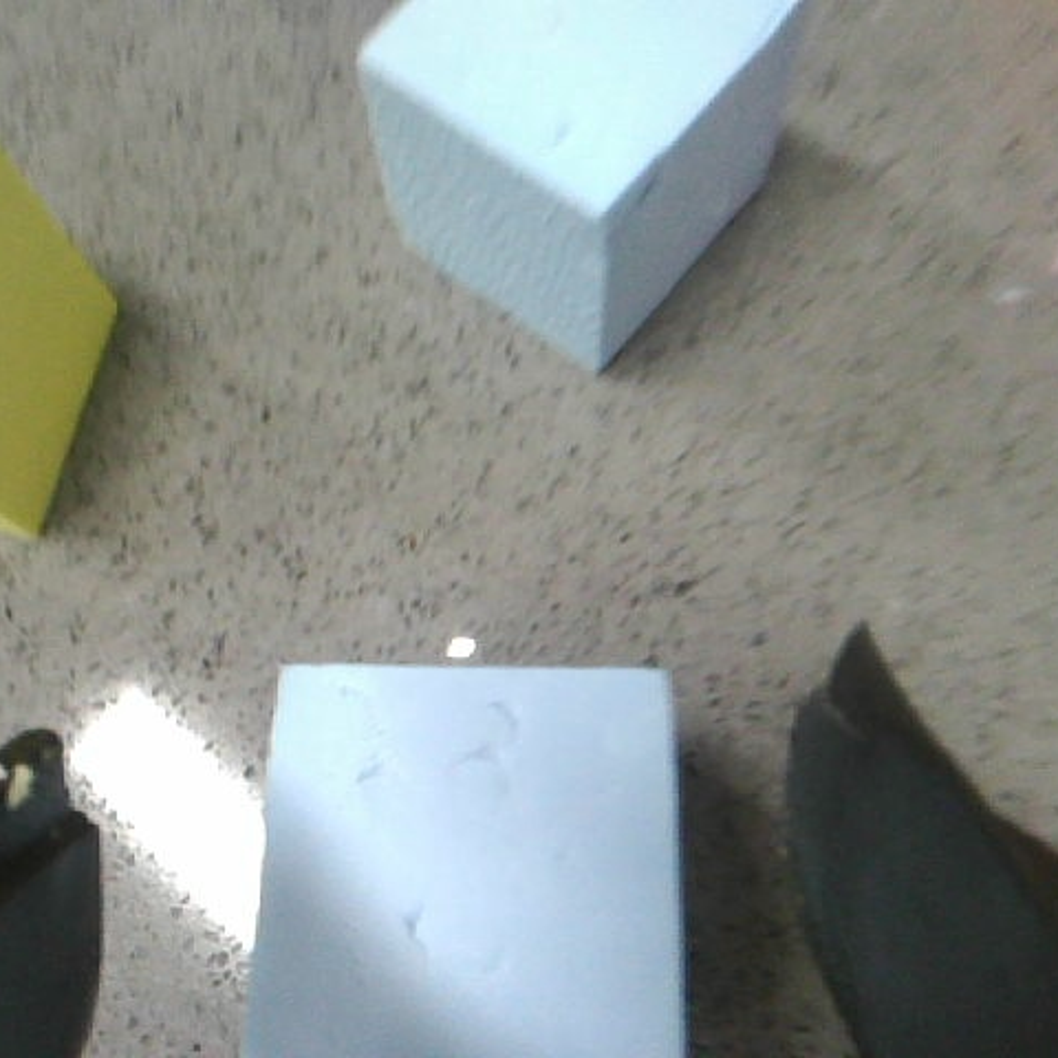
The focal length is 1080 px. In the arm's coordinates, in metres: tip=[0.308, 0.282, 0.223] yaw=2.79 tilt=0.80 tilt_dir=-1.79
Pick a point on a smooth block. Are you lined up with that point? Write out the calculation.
Smooth block: pixel (472, 862)
Where the gripper would land if it went straight down: (473, 847)
Error right in the picture: about 0.000 m
Error up in the picture: about -0.002 m
Picture right, in the arm's axes = (cos(yaw), sin(yaw)) = (cos(2.79), sin(2.79)) = (-0.939, 0.344)
Picture up, in the arm's axes = (-sin(yaw), cos(yaw)) = (-0.344, -0.939)
Move = error right * picture right + error up * picture up = 0.000 * (-0.939, 0.344) + (-0.002) * (-0.344, -0.939) = (0.001, 0.002) m
Target = tip + move = (0.308, 0.282) + (0.001, 0.002) = (0.309, 0.284) m
Length of the move = sqrt(0.001^2 + 0.002^2) = 0.002 m
Lined up (within 0.02 m)? 0.002 < 0.02, so yes
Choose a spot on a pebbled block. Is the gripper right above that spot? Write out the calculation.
Pebbled block: pixel (583, 144)
Where the gripper would land if it went straight down: (473, 847)
Error right in the picture: about 0.024 m
Error up in the picture: about 0.114 m
Picture right, in the arm's axes = (cos(yaw), sin(yaw)) = (cos(2.79), sin(2.79)) = (-0.939, 0.344)
Picture up, in the arm's axes = (-sin(yaw), cos(yaw)) = (-0.344, -0.939)
Move = error right * picture right + error up * picture up = 0.024 * (-0.939, 0.344) + 0.114 * (-0.344, -0.939) = (-0.062, -0.099) m
Target = tip + move = (0.308, 0.282) + (-0.062, -0.099) = (0.246, 0.183) m
Length of the move = sqrt((-0.062)^2 + (-0.099)^2) = 0.117 m
Lined up (within 0.02 m)? 0.117 >= 0.02, so no
